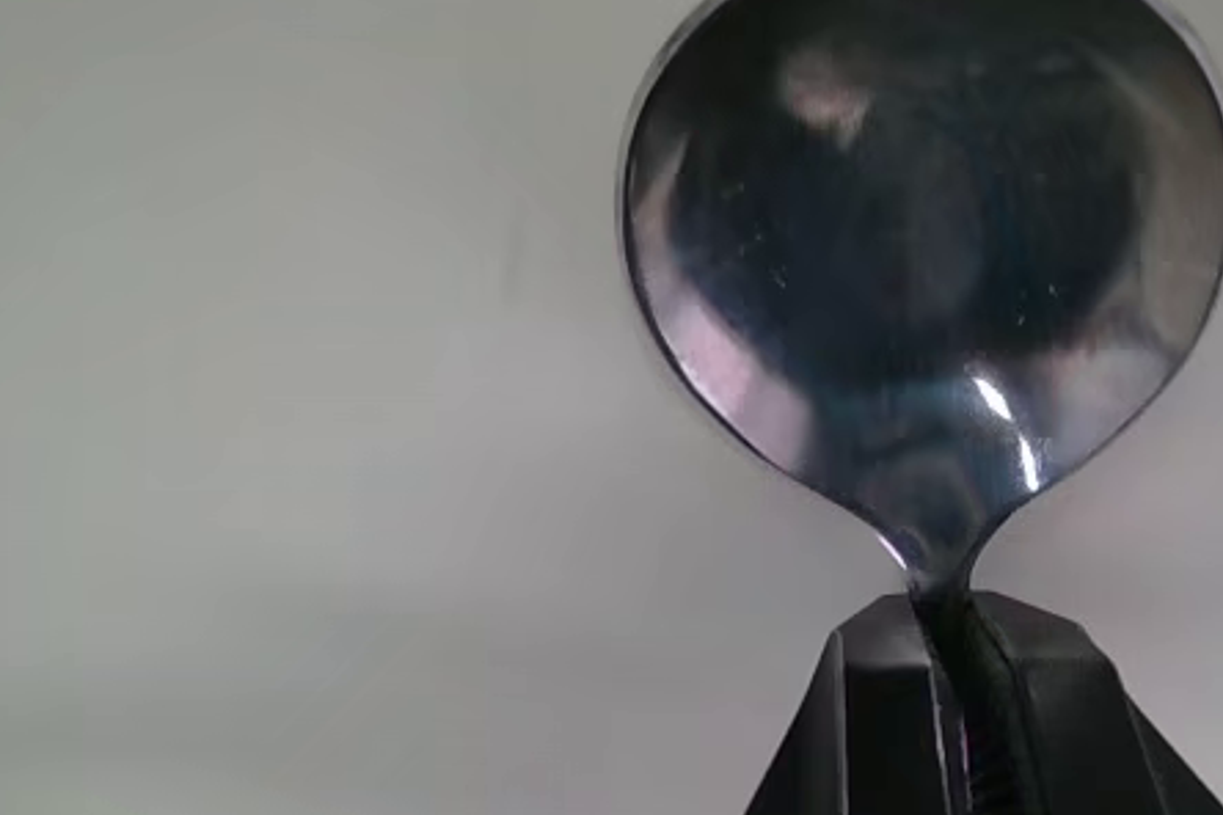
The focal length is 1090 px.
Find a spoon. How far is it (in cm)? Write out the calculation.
Location: (932, 232)
Opposite edges: (724, 1), (1137, 414)
Span in pixels = sqrt((1137 - 724)^2 + (414 - 1)^2) = 584 px
True span ≈ 4.7 cm
Depth = focal length * true span / span in pixels = 1090 * 4.7 / 584 = 8.8 cm
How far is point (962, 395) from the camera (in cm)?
9.1
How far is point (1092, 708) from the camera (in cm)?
7.2
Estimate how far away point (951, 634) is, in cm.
8.4
